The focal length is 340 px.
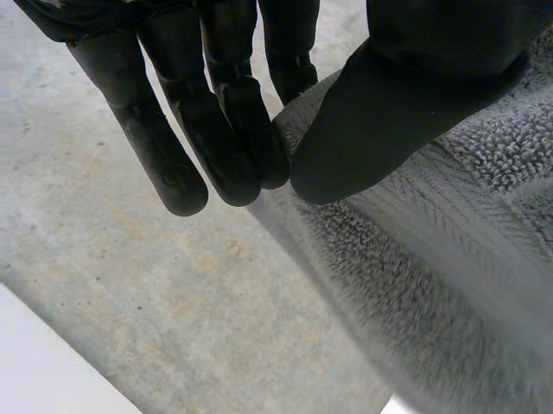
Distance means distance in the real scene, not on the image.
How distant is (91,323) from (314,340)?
0.410 meters

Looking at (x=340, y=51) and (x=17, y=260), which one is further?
(x=340, y=51)

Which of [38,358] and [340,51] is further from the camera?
[340,51]

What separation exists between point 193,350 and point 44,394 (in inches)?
9.65

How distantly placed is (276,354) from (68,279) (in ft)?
1.330

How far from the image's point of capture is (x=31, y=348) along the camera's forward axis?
1.890ft

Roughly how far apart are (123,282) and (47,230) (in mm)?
172

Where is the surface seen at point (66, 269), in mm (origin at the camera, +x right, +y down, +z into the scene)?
(-386, 109, 615)

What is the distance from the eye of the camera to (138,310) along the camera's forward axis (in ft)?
2.024

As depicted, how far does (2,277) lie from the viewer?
60.1 centimetres

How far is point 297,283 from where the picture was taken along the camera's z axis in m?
0.659

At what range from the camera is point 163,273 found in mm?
632

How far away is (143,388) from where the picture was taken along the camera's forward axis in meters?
0.595

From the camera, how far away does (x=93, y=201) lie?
642 millimetres

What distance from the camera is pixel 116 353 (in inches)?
23.62

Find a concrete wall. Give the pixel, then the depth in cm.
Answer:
(130,302), 61.7 cm

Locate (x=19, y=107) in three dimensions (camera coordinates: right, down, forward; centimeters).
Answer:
(-50.8, -20.3, 66.2)
